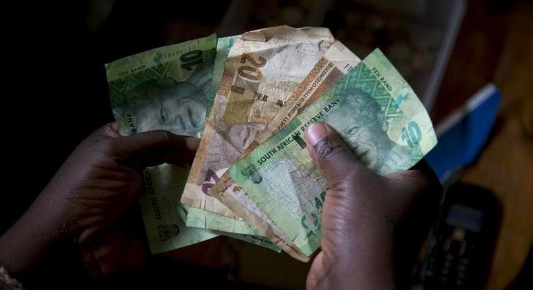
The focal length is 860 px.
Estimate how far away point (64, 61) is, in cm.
64.4
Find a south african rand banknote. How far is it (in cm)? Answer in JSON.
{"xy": [359, 124], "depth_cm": 52.5}
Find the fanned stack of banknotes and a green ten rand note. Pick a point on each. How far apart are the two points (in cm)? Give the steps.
Fanned stack of banknotes: at (260, 131), depth ≈ 54.5 cm
Green ten rand note: at (175, 111), depth ≈ 55.4 cm
Offset in the image plane ≈ 5.7 cm
Depth offset = 55.4 - 54.5 = 0.9 cm
Total distance = sqrt(offset in the image plane^2 + depth offset^2) = sqrt(5.7^2 + 0.9^2) = 5.8 cm
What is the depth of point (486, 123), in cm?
67.8
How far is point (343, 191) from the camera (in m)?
0.497
